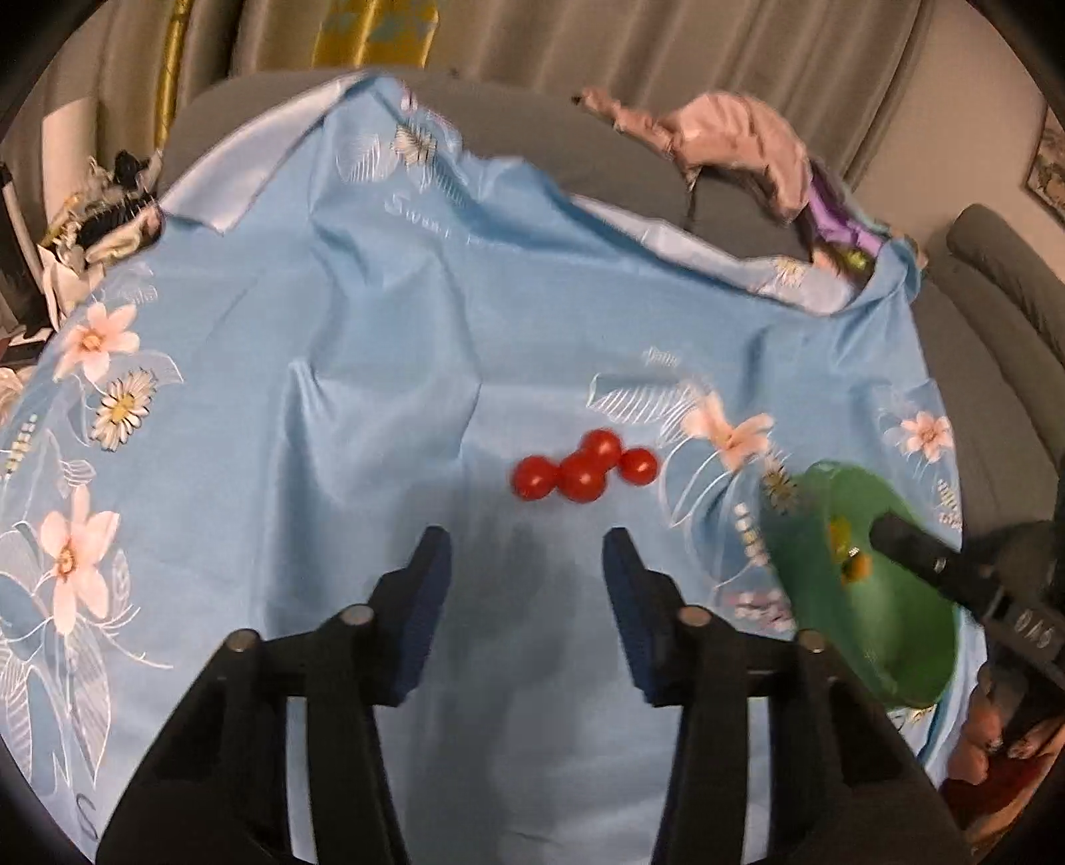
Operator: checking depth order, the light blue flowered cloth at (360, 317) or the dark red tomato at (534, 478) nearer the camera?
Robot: the dark red tomato
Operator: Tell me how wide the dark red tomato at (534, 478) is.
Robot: 2.8 centimetres
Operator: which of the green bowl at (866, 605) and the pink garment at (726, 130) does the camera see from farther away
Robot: the pink garment
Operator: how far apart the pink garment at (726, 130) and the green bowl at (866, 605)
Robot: 64.5 centimetres
